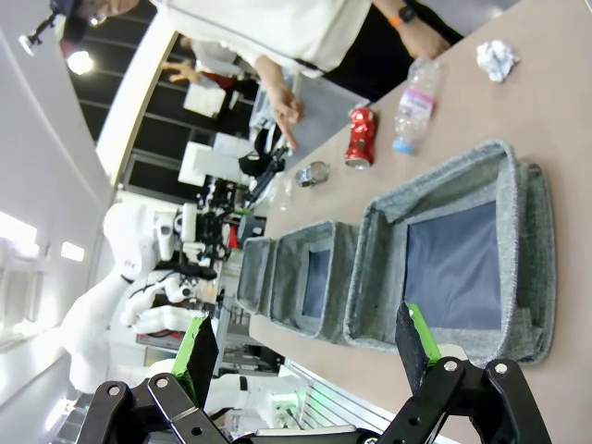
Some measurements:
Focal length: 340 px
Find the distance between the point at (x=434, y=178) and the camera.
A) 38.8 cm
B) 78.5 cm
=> A) 38.8 cm
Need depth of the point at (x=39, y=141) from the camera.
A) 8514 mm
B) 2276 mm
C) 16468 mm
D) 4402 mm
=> B) 2276 mm
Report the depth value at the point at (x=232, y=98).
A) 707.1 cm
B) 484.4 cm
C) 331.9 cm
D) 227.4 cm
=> B) 484.4 cm
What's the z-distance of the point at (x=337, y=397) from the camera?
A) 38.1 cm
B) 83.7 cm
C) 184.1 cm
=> B) 83.7 cm
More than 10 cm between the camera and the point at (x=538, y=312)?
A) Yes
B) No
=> A) Yes
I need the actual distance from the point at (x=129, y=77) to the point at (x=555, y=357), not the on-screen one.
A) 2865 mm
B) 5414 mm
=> B) 5414 mm
